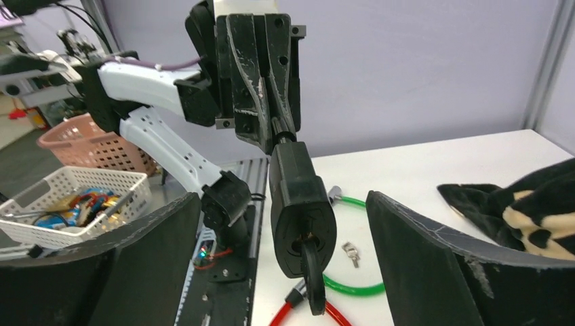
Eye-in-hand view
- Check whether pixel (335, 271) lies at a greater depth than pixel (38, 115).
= no
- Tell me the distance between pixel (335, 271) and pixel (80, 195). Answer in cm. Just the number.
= 69.4
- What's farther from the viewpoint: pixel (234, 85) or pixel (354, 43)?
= pixel (354, 43)
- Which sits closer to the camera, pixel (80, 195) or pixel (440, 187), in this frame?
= pixel (440, 187)
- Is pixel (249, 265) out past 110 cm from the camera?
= no
